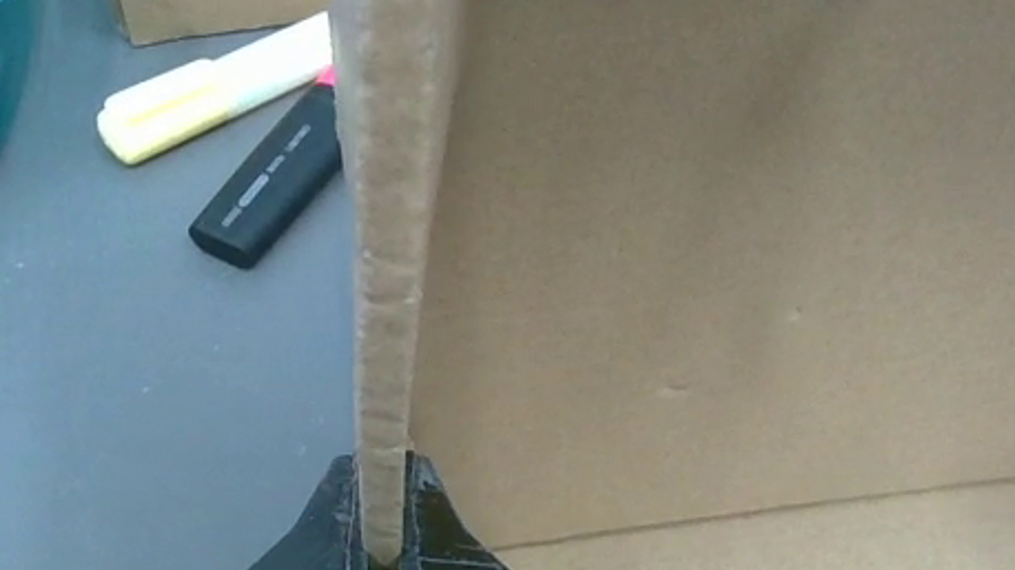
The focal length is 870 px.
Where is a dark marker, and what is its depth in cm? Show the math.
Location: (267, 198)
Endpoints: (251, 156), (308, 204)
Apparent size = √((308 − 251)² + (204 − 156)²) = 75 px
Actual size ≈ 2.5 cm
Distance from the camera = focal length × actual size / apparent size = 870 × 2.5 / 75 = 29.0 cm
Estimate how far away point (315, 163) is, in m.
0.278
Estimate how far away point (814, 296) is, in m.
0.162
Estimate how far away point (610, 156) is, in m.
0.141
